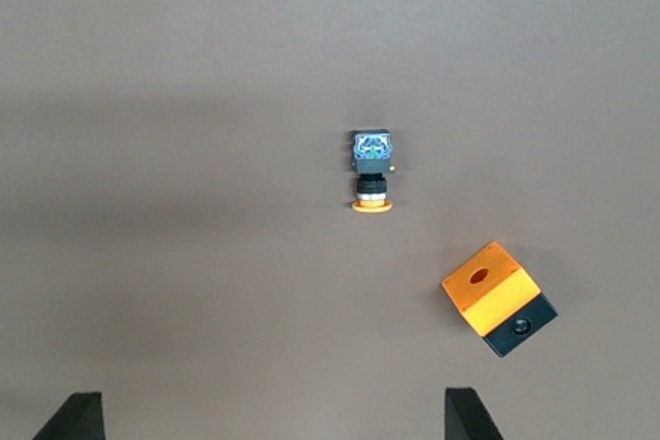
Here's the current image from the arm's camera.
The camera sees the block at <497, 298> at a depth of 21.1in.
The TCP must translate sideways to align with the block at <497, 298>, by 7.3in right.
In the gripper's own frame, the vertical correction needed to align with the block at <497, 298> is 3.3in down.
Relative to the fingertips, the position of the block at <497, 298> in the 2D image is higher.
